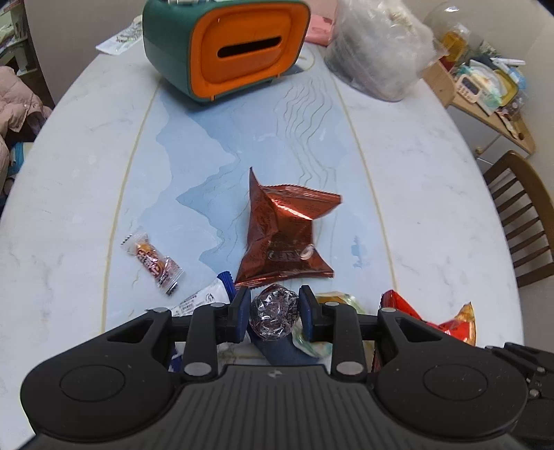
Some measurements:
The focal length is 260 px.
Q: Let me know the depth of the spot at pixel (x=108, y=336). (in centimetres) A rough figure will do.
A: 7 centimetres
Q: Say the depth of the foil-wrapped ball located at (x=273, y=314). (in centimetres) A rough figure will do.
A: 15 centimetres
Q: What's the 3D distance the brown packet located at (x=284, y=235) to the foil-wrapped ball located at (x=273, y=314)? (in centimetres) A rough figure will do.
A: 7 centimetres
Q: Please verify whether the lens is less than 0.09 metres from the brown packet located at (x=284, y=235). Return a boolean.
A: False
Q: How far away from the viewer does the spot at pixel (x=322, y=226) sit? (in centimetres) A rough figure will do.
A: 27 centimetres
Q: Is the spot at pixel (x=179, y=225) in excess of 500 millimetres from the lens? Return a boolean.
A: False
